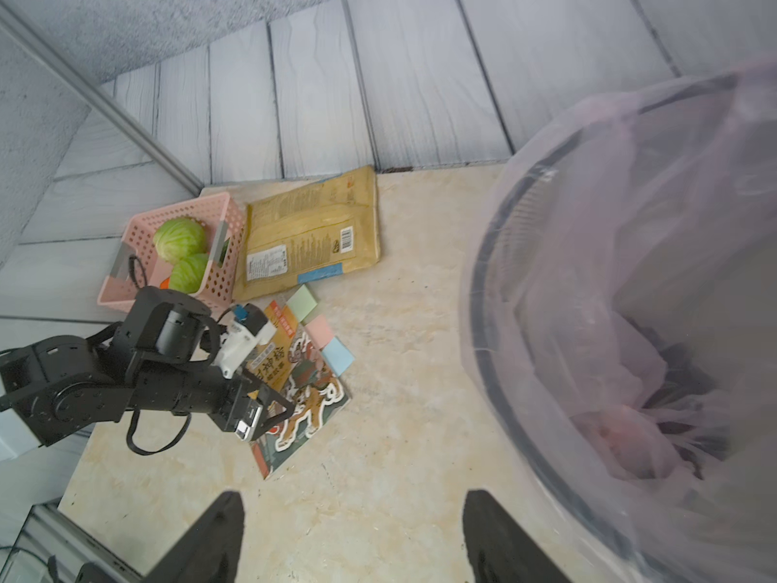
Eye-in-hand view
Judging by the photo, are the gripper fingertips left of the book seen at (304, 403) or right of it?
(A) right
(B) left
A

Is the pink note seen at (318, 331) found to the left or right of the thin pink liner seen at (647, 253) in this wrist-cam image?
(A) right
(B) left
B

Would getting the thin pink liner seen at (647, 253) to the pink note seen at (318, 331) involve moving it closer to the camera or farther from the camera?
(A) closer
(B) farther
B

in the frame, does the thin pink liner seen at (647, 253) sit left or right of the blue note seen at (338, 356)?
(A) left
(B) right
B

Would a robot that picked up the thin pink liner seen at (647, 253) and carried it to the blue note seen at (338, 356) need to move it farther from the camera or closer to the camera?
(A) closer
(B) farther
B

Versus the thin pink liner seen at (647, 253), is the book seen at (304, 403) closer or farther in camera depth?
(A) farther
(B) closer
A

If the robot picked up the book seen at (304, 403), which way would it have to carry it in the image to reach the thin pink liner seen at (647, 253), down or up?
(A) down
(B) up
B

